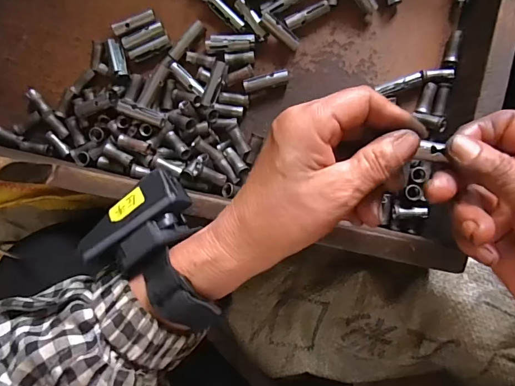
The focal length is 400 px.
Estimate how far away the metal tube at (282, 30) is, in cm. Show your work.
Edges: (261, 16), (298, 47)
True size ≈ 3.9 cm
Size in the image = √((298 − 261)² + (47 − 16)²) = 48 px
Distance = focal length × true size / size in the image = 400 × 3.9 / 48 = 32.5 cm
